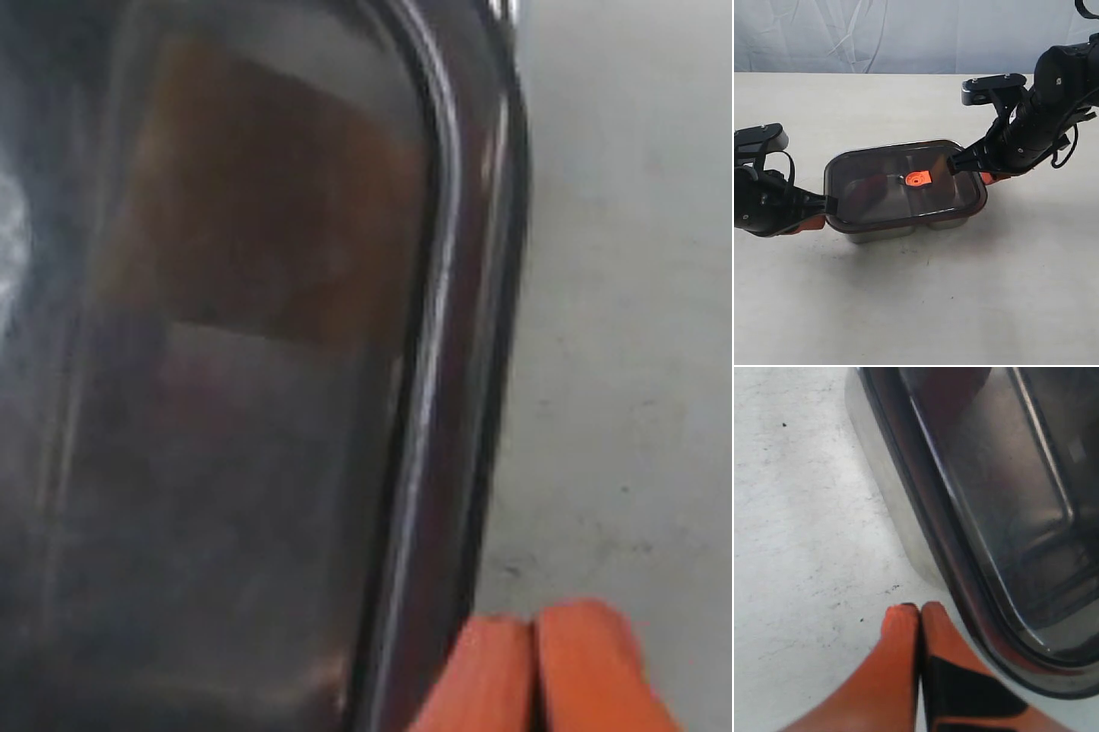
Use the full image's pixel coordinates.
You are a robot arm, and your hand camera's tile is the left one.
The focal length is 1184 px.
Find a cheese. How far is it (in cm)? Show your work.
Pixel: (258, 182)
Edge pixels: (137, 167), (418, 231)
Apparent span = sqrt((418 - 137)**2 + (231 - 167)**2) = 288 px
Real span ~ 4.6 cm
Depth = focal length * real span / apparent span = 1184 * 4.6 / 288 = 18.9 cm
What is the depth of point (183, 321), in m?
0.191
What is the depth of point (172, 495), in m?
0.191
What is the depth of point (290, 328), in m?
0.191
